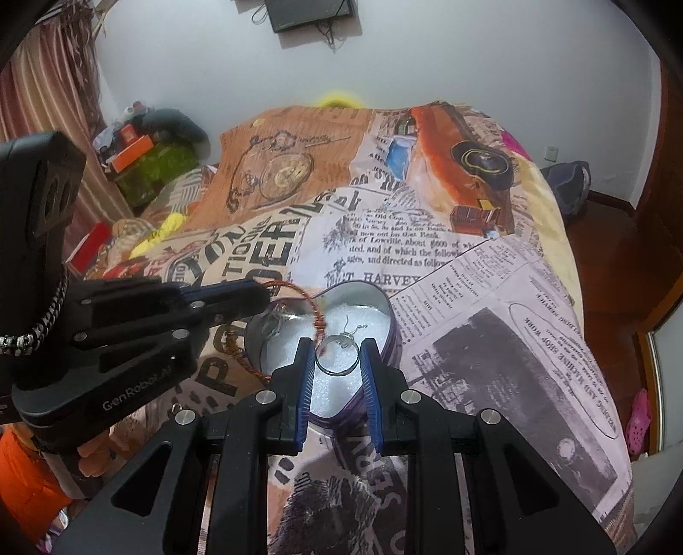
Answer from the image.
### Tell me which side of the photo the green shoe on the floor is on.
The shoe on the floor at the right side is pink, not green.

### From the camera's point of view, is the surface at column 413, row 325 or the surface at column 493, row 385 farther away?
The surface at column 413, row 325

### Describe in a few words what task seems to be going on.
Sorting jewellery with grippers

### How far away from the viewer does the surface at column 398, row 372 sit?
Roughly 9.1 centimeters

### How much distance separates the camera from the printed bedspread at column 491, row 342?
Roughly 15.0 centimeters

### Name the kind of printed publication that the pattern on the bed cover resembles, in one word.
Newspaper

